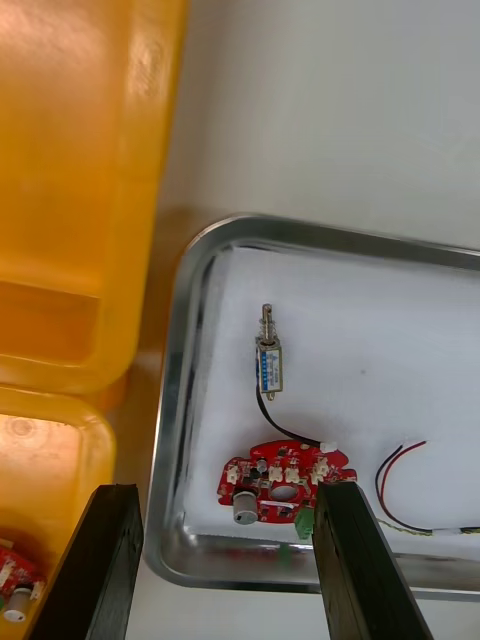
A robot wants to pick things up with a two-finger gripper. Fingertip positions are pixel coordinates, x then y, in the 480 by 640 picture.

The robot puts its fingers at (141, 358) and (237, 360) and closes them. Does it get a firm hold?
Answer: No

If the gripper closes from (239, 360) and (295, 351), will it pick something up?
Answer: Yes

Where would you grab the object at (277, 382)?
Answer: [[237, 356], [298, 355]]

